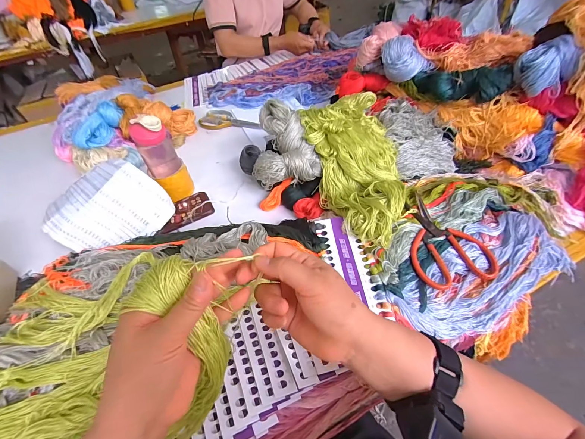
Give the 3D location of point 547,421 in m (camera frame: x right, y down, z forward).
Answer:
(0.225, 0.178, 0.252)

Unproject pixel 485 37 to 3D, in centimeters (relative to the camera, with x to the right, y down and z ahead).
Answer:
(43.0, -40.7, 63.7)

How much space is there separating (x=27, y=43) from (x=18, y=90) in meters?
0.585

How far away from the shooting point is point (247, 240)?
1.602ft

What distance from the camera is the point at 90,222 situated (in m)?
0.575

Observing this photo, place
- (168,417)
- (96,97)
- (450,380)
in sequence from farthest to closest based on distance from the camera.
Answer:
1. (96,97)
2. (450,380)
3. (168,417)

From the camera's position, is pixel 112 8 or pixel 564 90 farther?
pixel 112 8

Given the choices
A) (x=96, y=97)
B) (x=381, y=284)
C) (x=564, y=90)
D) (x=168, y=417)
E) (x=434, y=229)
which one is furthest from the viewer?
(x=96, y=97)

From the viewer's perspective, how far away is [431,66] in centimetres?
68.9

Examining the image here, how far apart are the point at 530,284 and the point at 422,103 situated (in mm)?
474

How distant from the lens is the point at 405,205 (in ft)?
1.747

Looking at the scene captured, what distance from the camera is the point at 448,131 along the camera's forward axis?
0.658 m

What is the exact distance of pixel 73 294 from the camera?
1.421 ft

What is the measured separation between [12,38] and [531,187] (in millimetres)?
2430

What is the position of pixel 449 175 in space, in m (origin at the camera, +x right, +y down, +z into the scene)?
(0.340, -0.095, 0.620)

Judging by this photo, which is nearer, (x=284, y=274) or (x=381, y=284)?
(x=284, y=274)

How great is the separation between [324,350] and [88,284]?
1.301 ft

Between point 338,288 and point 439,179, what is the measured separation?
46.1 cm

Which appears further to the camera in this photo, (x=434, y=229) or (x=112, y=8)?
(x=112, y=8)

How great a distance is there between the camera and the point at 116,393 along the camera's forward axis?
0.193 meters

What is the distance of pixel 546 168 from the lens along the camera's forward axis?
0.597m

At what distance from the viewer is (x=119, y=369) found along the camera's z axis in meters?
0.198

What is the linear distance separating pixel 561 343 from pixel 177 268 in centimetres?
135.1
